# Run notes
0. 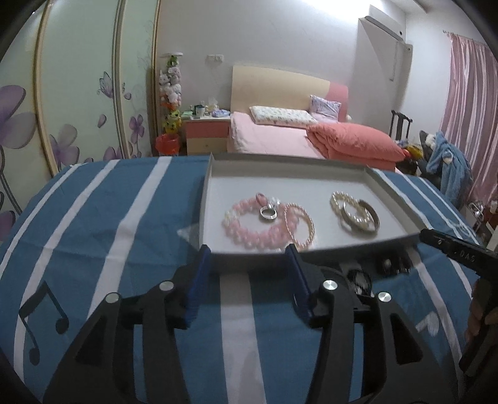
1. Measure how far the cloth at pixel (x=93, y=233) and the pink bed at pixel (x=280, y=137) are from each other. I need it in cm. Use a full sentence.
The actual distance between the cloth at pixel (x=93, y=233) and the pink bed at pixel (x=280, y=137) is close to 145.0 cm.
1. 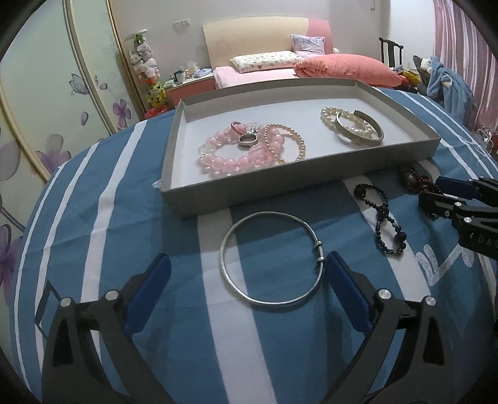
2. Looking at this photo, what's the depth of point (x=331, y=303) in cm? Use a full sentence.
In this image, the depth of point (x=331, y=303) is roughly 9.8 cm.
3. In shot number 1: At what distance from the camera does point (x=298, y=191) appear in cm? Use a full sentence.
Point (x=298, y=191) lies at roughly 15.4 cm from the camera.
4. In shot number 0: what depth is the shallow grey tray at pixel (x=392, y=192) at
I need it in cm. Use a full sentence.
The shallow grey tray at pixel (x=392, y=192) has a depth from the camera of 27.9 cm.
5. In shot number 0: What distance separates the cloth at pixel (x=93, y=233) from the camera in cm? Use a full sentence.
From where the picture was taken, the cloth at pixel (x=93, y=233) is about 18.3 cm away.
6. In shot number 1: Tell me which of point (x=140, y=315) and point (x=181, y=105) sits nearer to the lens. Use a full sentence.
Out of point (x=140, y=315) and point (x=181, y=105), closest to the camera is point (x=140, y=315).
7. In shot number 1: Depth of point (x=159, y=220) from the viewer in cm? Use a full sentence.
The distance from the camera to point (x=159, y=220) comes out to 15.3 cm.
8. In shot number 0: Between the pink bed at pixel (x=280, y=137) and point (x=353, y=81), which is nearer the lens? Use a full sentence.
Comparing point (x=353, y=81) and the pink bed at pixel (x=280, y=137), the smaller distance from the camera belongs to the pink bed at pixel (x=280, y=137).
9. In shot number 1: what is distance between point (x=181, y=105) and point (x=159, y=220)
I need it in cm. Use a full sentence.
The actual distance between point (x=181, y=105) and point (x=159, y=220) is close to 18.5 cm.
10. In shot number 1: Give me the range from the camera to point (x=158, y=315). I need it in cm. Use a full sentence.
The distance between the lens and point (x=158, y=315) is 10.3 cm.
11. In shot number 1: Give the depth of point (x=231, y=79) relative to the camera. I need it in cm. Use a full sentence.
The range from the camera to point (x=231, y=79) is 130.1 cm.
